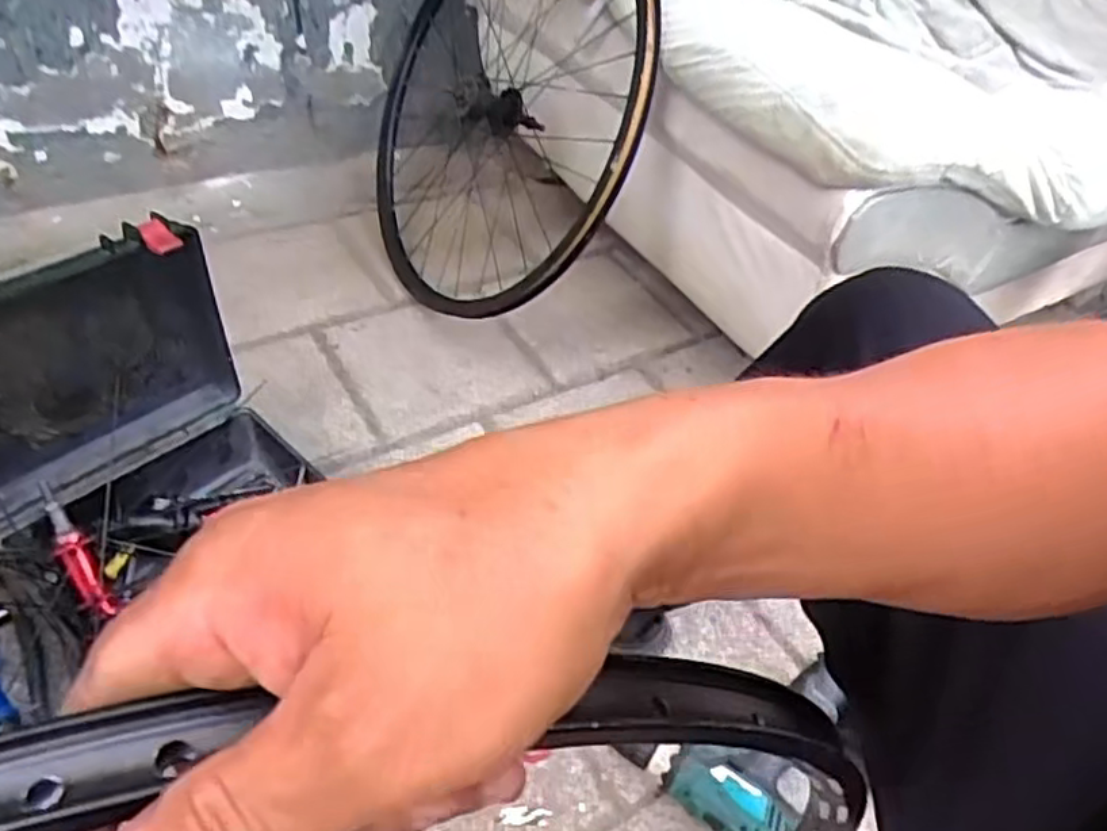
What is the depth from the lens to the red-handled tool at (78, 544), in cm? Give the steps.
Edge pixels: (39, 485), (114, 616)
Actual size parallel to the image plane ≈ 13.7 cm
Size in pixels = sqrt((114 - 39)^2 + (616 - 485)^2) = 151 px
Focal length ≈ 870 px
Distance = focal length * actual size / size in pixels = 870 * 13.7 / 151 = 78.9 cm
